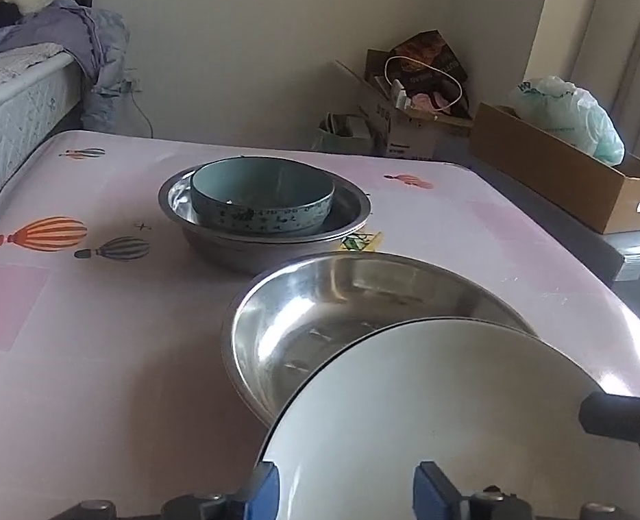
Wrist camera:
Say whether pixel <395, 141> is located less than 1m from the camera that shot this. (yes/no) No
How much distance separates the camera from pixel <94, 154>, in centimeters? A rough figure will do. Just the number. 56
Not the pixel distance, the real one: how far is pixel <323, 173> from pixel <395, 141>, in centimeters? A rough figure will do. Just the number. 129
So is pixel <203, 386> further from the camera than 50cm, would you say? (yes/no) No
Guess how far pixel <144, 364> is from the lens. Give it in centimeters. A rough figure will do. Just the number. 29
